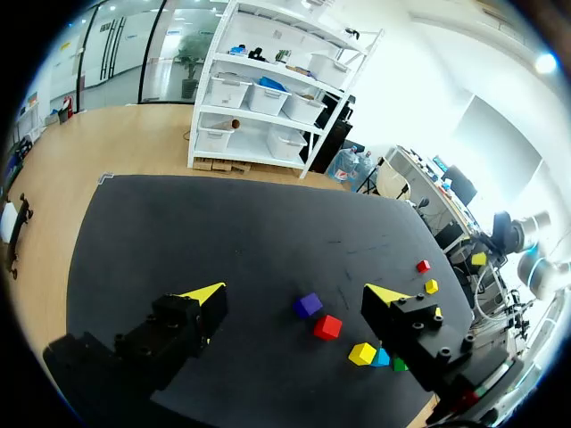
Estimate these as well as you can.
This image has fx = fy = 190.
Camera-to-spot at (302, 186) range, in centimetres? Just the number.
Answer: 51.0
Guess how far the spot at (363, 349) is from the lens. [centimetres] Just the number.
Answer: 23.2
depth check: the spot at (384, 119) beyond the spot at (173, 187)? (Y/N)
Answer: Y.
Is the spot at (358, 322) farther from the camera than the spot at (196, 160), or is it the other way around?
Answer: spot at (196, 160)
